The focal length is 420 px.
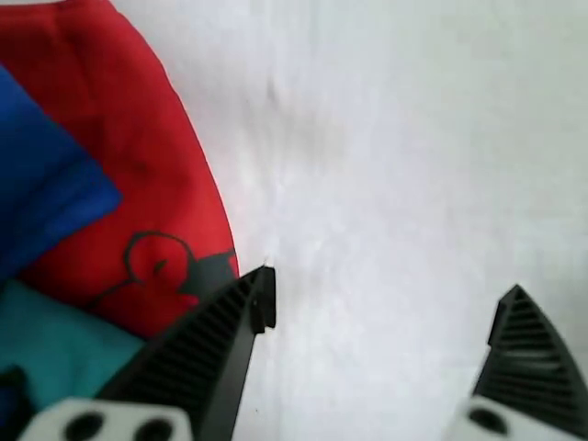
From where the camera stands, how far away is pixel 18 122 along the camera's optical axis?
0.407 ft

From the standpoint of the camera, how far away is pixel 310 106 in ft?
0.507

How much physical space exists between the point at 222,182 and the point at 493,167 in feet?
0.350

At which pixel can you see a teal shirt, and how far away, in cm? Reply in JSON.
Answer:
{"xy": [55, 341], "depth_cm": 14.9}

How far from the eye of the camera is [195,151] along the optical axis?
15.6cm

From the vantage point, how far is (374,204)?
171 mm

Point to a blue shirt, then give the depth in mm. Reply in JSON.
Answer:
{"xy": [46, 193], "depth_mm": 145}

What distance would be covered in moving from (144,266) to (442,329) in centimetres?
13.9

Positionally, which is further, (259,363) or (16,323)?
(259,363)

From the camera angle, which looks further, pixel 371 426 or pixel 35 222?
pixel 371 426

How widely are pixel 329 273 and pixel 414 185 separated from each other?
0.053 metres

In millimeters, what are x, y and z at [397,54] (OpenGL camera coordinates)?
(40, 56, -147)

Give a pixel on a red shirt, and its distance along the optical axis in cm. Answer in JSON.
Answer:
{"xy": [139, 184], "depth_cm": 15.8}

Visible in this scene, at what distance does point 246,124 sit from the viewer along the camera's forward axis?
0.157m

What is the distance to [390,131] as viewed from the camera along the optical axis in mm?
159

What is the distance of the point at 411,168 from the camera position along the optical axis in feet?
0.541

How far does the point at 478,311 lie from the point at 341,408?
0.284ft

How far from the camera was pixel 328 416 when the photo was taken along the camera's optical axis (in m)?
0.223

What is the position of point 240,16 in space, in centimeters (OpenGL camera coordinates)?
(-1.5, 6.7, -14.2)
